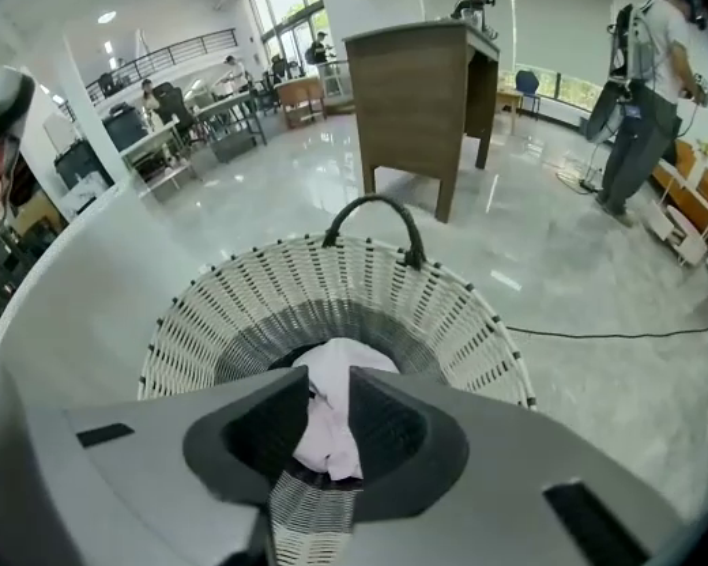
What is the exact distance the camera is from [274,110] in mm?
3210

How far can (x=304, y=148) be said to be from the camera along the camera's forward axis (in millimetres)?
1914

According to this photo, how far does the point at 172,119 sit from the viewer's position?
1820mm

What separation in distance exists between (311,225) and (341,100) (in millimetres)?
3814

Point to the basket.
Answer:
[237, 313]

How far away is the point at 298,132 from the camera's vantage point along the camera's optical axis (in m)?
2.510

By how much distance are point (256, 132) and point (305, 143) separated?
113.3cm

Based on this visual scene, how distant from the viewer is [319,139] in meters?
2.080

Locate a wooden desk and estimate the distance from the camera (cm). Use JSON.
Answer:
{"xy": [420, 90], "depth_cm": 52.3}

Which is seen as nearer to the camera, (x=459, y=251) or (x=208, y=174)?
(x=459, y=251)

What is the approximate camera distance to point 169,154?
185.3 cm

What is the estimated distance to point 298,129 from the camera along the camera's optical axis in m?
2.662

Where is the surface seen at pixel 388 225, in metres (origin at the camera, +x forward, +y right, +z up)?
(0.904, 0.160, 0.260)

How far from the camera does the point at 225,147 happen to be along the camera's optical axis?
2195 millimetres

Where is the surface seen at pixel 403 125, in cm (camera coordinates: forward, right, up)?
(65.9, 20.5, 59.9)

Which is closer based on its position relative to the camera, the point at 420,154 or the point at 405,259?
the point at 405,259

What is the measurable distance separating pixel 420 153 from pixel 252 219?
1.019m

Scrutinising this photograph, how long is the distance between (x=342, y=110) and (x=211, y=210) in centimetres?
312.6

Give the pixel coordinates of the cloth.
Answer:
[345, 357]

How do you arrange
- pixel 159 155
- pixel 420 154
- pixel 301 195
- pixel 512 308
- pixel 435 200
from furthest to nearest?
pixel 159 155, pixel 301 195, pixel 435 200, pixel 420 154, pixel 512 308
